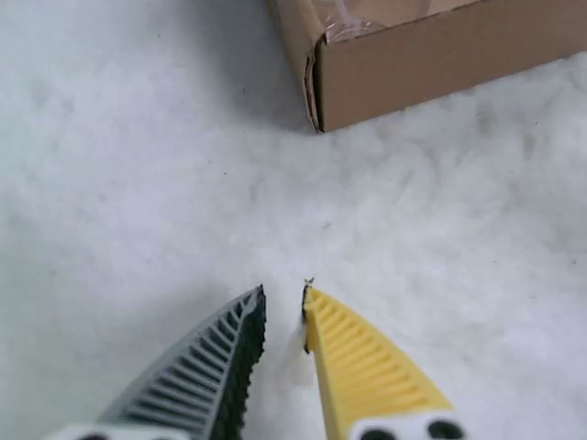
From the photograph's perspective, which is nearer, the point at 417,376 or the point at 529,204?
the point at 417,376

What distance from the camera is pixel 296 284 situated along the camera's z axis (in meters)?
0.17

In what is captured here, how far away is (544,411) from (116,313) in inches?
6.60

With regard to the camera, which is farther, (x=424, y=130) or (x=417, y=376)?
(x=424, y=130)

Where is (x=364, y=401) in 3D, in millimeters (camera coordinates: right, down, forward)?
(14, 37, 86)

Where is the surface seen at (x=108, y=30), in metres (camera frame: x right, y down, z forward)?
(-0.093, -0.096, 0.209)

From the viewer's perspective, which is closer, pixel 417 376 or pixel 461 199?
pixel 417 376

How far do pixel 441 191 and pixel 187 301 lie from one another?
0.12 m

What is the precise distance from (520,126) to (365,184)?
0.236ft

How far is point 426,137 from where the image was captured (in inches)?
7.19

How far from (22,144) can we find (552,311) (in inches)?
9.37

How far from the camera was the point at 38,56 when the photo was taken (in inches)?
8.12

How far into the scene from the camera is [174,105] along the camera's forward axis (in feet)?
0.65

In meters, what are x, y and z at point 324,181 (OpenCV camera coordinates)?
(0.013, -0.017, 0.180)

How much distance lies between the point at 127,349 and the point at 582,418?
17.2 cm

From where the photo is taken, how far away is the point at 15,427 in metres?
0.16

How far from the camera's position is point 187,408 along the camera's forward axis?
3.29 inches

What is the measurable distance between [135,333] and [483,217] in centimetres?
15.0

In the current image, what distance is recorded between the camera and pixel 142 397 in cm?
8.5

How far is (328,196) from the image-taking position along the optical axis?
7.01 inches

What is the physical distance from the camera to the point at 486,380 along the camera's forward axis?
0.502 feet
